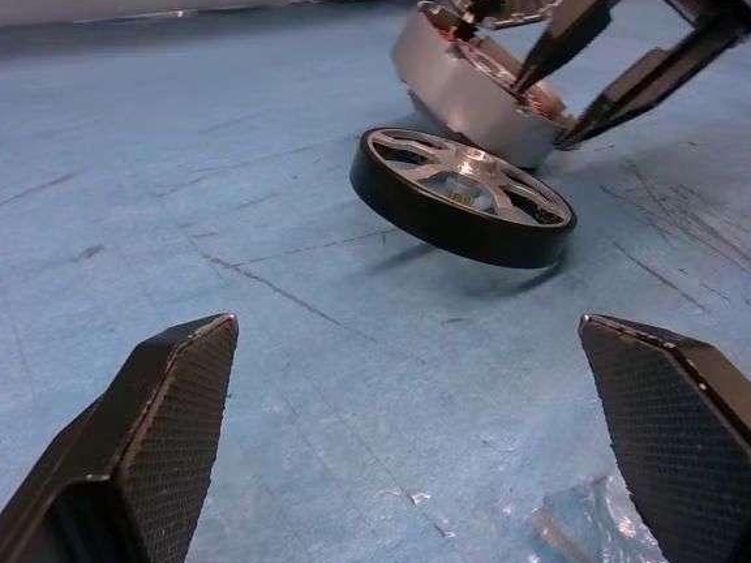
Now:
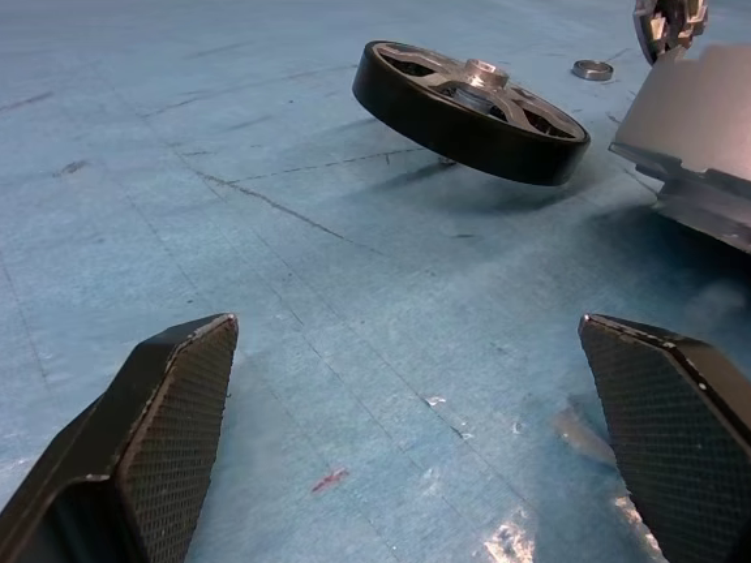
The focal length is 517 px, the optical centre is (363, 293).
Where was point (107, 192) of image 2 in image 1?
[121, 277]
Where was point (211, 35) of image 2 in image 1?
[223, 108]
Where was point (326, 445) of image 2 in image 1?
[315, 544]
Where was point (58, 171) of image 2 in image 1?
[76, 256]
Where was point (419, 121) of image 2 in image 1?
[409, 215]
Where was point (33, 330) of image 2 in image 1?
[48, 424]
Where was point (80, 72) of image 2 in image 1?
[100, 150]
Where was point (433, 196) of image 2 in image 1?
[427, 277]
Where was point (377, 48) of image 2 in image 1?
[372, 138]
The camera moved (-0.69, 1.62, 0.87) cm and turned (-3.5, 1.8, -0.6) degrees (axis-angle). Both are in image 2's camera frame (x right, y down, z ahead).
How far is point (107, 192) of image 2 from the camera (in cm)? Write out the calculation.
In image 1: (121, 277)
Lens distortion: small
Corrected for the turn = (121, 277) rotated by (3.5, -1.8, 0.6) degrees = (100, 242)
Parallax in y = 242 − 192 = 50 px
Pixels from centre = 242 − 293 = -51 px
Depth = (focal length × move down − pixels from centre × move ahead) ÷ parallax = (517 × 1.62 − (-51) × 0.87) ÷ 50 = (837.54 − (-44.37)) ÷ 50 = 881.91 ÷ 50 = 17.6 cm
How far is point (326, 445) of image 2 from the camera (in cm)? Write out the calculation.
In image 1: (315, 544)
Lens distortion: small
Corrected for the turn = (315, 544) rotated by (3.5, -1.8, 0.6) degrees = (298, 506)
Parallax in y = 506 − 445 = 61 px
Pixels from centre = 506 − 293 = 213 px
Depth = (focal length × move down − pixels from centre × move ahead) ÷ parallax = (517 × 1.62 − 213 × 0.87) ÷ 61 = (837.54 − 185.31) ÷ 61 = 652.23 ÷ 61 = 10.7 cm
